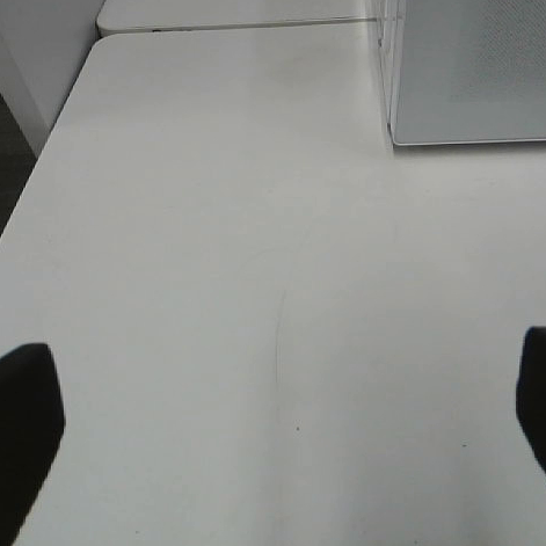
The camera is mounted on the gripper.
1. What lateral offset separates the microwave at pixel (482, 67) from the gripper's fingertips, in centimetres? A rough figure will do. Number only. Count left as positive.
-16
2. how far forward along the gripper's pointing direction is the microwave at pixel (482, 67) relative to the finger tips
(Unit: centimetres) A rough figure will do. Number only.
38
